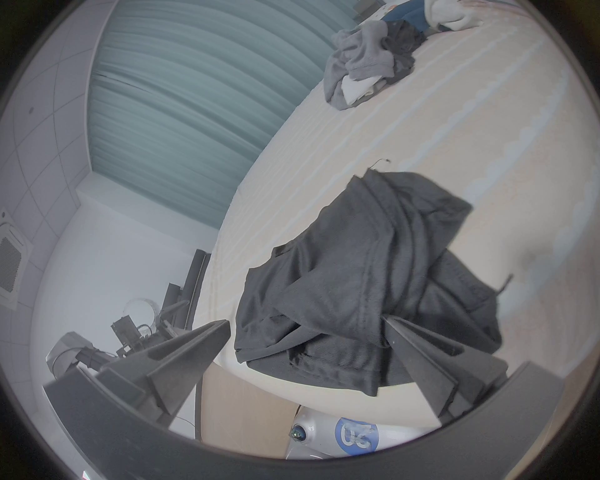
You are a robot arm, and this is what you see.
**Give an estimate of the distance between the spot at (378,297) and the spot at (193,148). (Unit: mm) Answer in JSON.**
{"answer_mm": 2133}

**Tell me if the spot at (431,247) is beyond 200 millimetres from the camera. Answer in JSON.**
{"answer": false}

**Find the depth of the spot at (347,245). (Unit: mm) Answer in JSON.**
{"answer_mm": 139}

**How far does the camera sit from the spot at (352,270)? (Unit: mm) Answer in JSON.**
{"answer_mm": 116}

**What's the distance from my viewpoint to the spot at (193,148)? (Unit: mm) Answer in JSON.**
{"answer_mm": 1466}

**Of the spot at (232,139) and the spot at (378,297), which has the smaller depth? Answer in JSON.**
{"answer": "spot at (378,297)"}

